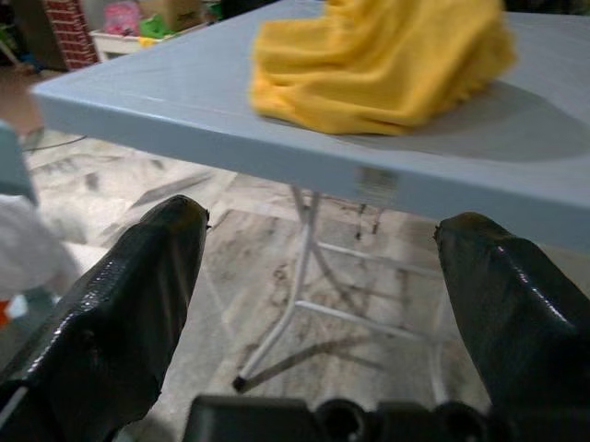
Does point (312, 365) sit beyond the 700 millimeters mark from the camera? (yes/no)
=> yes
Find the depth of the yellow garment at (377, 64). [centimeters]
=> That's 32.3 centimeters.
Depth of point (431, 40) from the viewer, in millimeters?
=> Roughly 312 millimeters.
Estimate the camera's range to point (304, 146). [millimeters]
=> Roughly 317 millimeters from the viewpoint.
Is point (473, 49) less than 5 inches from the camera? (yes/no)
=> no
